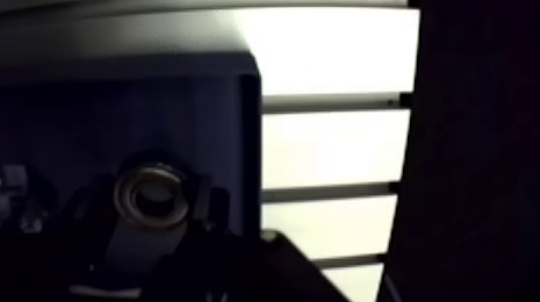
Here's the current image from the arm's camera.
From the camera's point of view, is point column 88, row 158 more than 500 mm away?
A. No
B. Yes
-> A.
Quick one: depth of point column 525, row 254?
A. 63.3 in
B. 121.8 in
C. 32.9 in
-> A.
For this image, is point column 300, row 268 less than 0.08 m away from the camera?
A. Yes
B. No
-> B.
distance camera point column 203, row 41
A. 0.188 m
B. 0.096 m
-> A.
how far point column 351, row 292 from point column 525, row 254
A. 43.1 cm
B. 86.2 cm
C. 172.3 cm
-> C.
